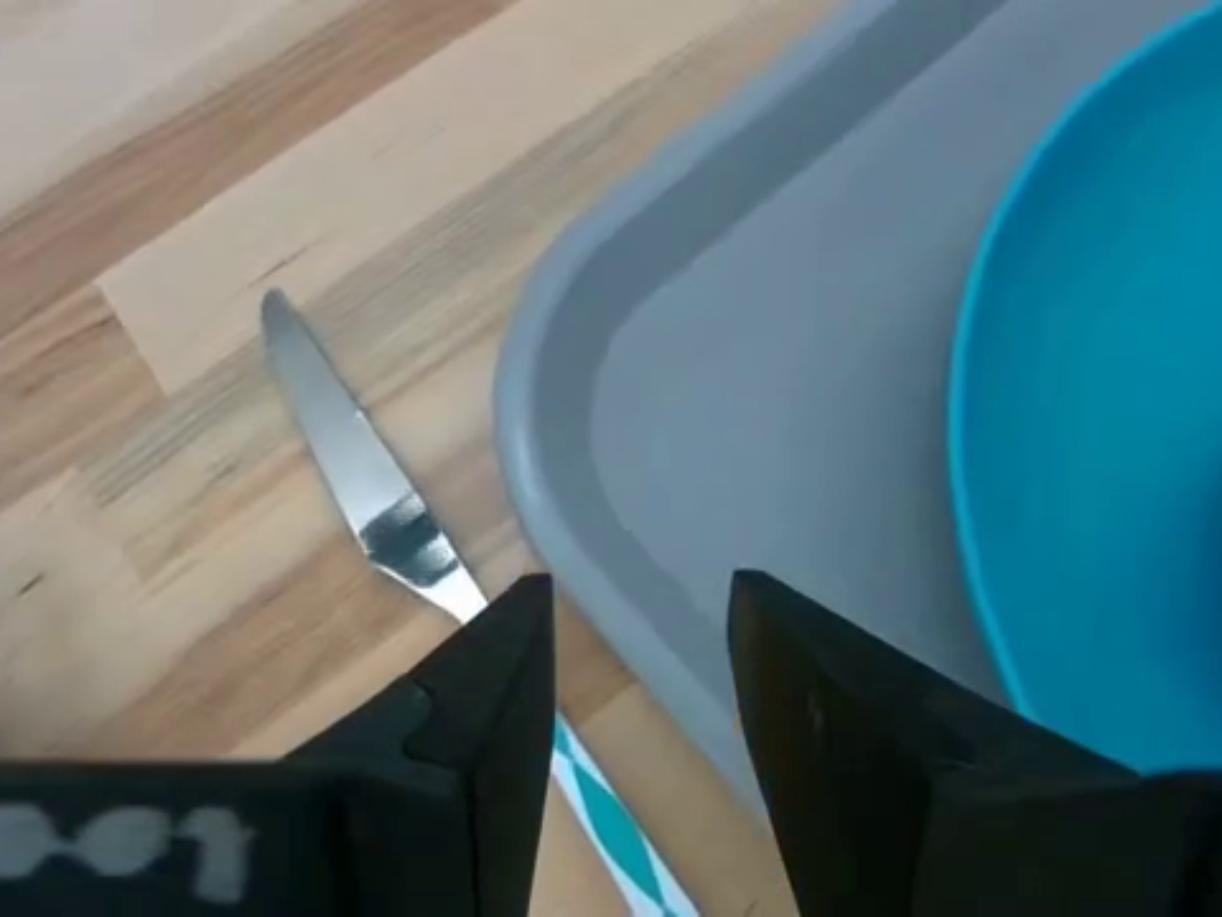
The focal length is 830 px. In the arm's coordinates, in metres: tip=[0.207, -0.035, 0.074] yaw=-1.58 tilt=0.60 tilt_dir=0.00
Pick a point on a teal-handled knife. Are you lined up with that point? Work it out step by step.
Teal-handled knife: at (408, 548)
Spot straight below the gripper: (627, 636)
Offset right in the picture: about -0.053 m
Offset up in the picture: about 0.023 m
Picture right, in the arm's axes = (cos(yaw), sin(yaw)) = (cos(-1.58), sin(-1.58)) = (-0.009, -1.000)
Picture up, in the arm's axes = (-sin(yaw), cos(yaw)) = (1.000, -0.009)
Move = offset right * picture right + offset up * picture up = -0.053 * (-0.009, -1.000) + 0.023 * (1.000, -0.009) = (0.023, 0.053) m
New position = tip + move = (0.207, -0.035) + (0.023, 0.053) = (0.230, 0.018) m
Length of the move = sqrt(0.023^2 + 0.053^2) = 0.058 m
Lined up (within 0.02 m)? 0.058 >= 0.02, so no
